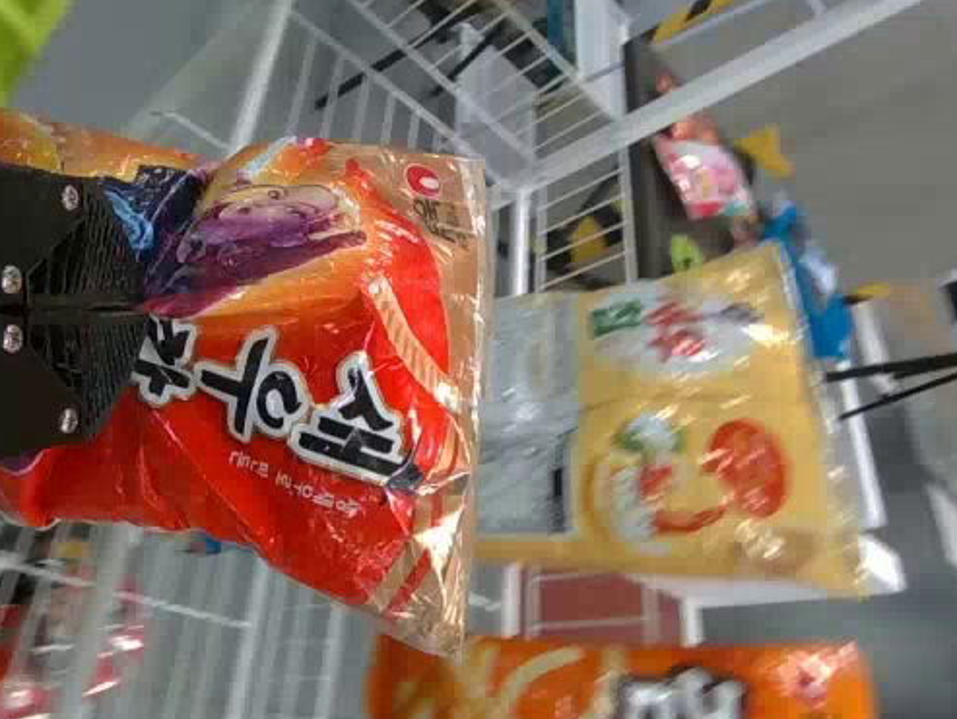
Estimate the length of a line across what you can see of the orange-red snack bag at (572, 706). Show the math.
Real size ≈ 22.5 cm
Endpoints: (369, 706), (874, 706)
Apparent size = 874 - 369 = 505 px
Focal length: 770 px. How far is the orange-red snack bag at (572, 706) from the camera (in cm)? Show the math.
Depth = focal length * real size / apparent size = 770 * 22.5 / 505 = 34.3 cm
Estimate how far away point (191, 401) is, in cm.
16.3
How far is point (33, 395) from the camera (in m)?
0.13
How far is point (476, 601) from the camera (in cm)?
44.9
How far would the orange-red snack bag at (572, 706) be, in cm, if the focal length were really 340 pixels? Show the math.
Depth = focal length * real size / apparent size = 340 * 22.5 / 505 = 15.1 cm
